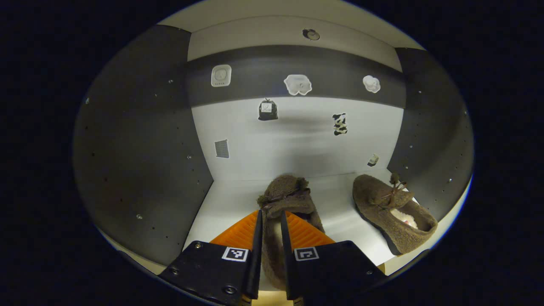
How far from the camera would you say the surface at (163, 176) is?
5.8 inches.
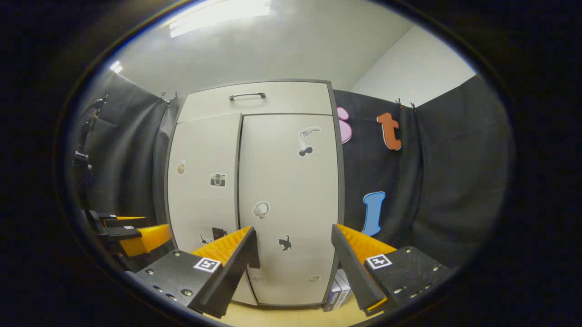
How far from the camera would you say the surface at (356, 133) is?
27.6 inches.
